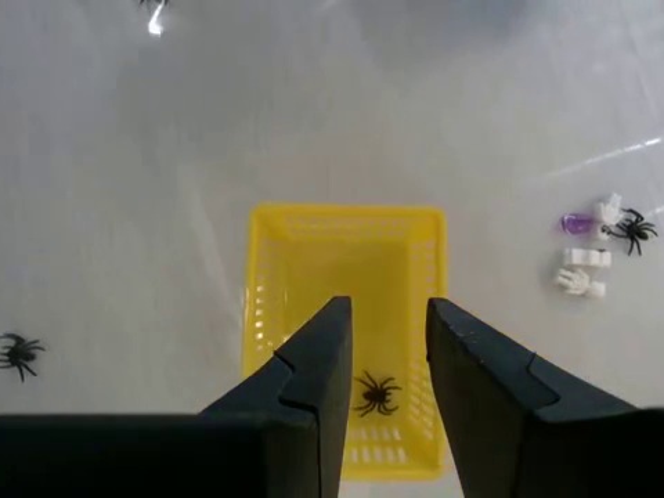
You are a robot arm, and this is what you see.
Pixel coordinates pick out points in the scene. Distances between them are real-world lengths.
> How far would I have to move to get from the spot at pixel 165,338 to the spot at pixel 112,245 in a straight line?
0.073 m
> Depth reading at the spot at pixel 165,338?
0.308 m
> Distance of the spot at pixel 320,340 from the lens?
0.081 m
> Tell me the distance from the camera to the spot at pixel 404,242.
0.302 m
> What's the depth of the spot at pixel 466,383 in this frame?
0.080 m
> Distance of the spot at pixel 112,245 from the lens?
0.314 m
